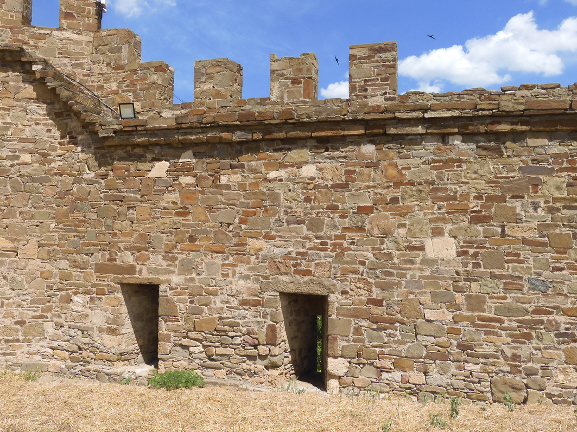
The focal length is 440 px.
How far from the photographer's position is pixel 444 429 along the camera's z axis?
15.1 feet

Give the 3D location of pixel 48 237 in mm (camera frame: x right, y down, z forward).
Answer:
(-3651, 321, 6633)

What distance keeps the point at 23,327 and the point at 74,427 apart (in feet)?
9.20

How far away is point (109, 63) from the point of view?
7.08 m

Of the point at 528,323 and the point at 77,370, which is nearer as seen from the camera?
the point at 528,323

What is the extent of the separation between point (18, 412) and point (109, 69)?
16.6 feet

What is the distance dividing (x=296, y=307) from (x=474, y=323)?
243 centimetres

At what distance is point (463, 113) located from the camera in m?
5.49

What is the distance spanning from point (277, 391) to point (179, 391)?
1.29m

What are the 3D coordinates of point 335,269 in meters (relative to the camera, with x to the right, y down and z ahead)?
(0.61, 0.71, 5.84)

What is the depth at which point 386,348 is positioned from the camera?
5657 millimetres

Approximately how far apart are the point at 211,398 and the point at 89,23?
6153 millimetres

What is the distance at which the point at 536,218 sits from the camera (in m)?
5.38

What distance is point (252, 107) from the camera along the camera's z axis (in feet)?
20.0

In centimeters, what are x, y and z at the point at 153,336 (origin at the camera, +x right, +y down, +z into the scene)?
(-219, 196, 713)

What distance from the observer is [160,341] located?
248 inches

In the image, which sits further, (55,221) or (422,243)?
(55,221)

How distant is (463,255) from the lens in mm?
5514

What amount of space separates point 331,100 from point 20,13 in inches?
208

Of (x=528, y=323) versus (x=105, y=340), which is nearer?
(x=528, y=323)

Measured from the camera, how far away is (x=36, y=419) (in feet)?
15.1
